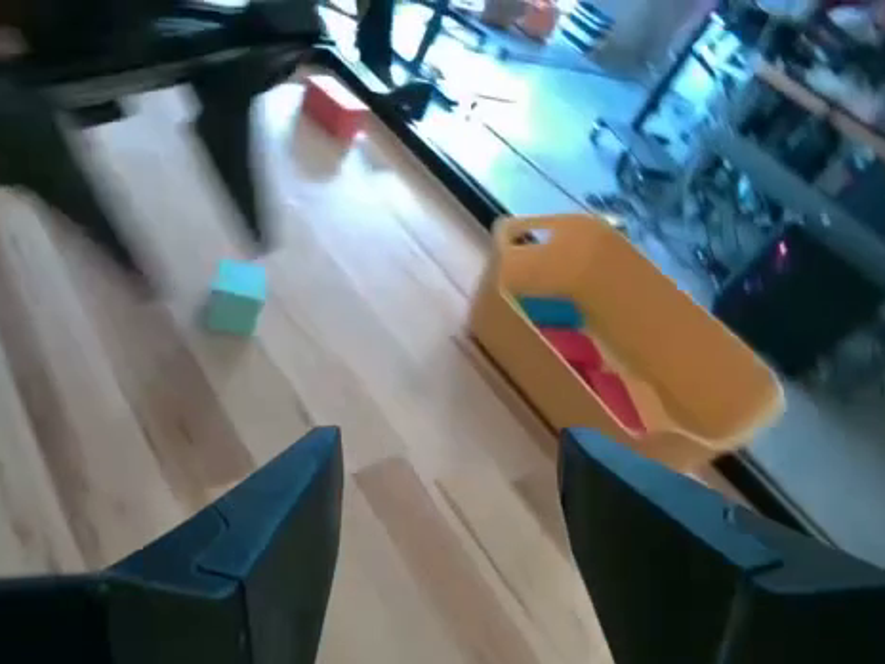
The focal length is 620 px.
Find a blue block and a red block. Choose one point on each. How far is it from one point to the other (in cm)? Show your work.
Blue block: at (241, 283), depth: about 35.2 cm
Red block: at (334, 107), depth: about 57.9 cm
Offset in the image plane: about 18.9 cm
Depth offset = 57.9 - 35.2 = 22.7 cm
Distance = sqrt(offset in the image plane^2 + depth offset^2) = sqrt(18.9^2 + 22.7^2) = 29.5 cm
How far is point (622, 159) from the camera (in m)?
3.431
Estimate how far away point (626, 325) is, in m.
0.492
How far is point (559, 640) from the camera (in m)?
0.310
